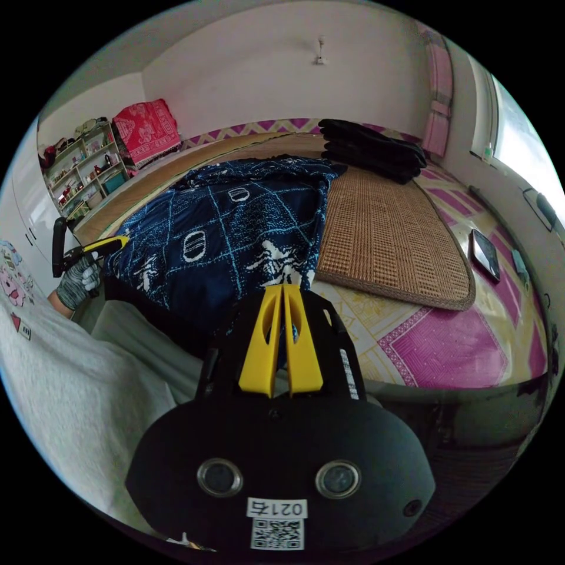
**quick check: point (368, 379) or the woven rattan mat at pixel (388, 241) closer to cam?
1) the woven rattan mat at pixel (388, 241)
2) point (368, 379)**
2)

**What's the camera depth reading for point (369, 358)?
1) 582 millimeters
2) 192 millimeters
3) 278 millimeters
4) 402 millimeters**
2)

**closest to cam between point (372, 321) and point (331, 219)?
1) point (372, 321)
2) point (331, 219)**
1)

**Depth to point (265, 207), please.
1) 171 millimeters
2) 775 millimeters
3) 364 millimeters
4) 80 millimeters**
3)

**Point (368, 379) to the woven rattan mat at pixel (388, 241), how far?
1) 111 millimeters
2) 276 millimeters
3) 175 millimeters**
2)

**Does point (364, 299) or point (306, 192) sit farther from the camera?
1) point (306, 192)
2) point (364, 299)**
1)

